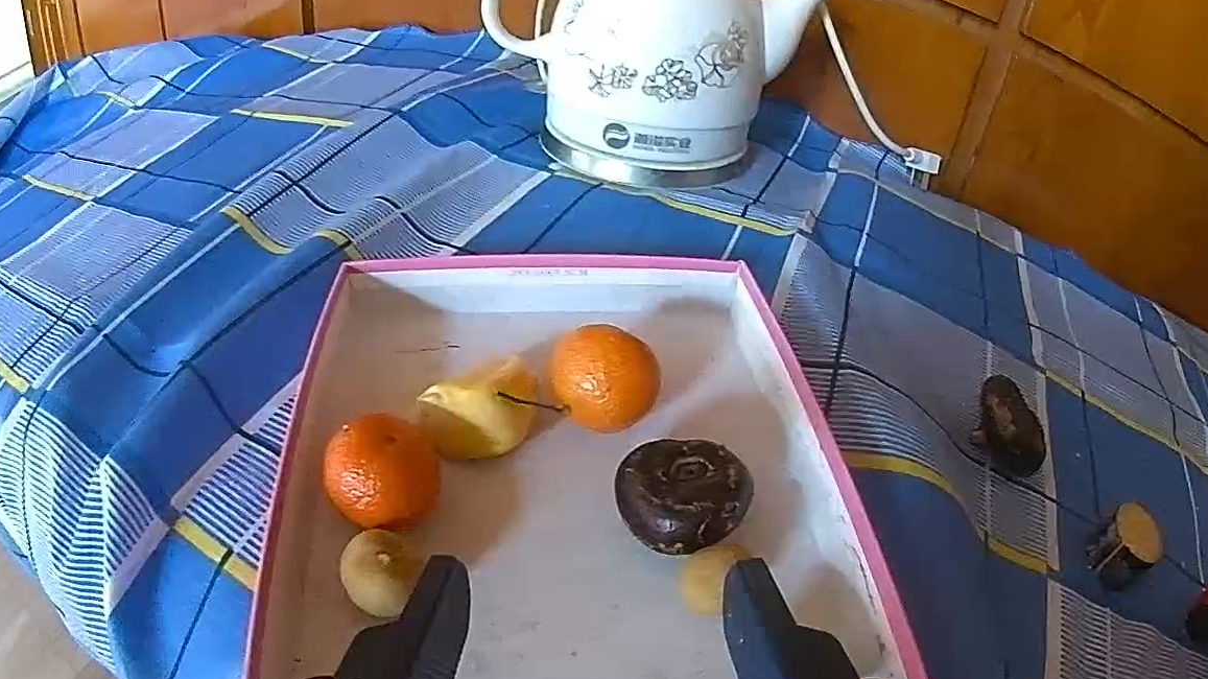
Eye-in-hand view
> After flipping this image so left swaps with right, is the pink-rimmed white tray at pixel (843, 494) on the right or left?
left
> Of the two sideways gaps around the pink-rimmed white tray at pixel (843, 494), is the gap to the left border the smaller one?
no
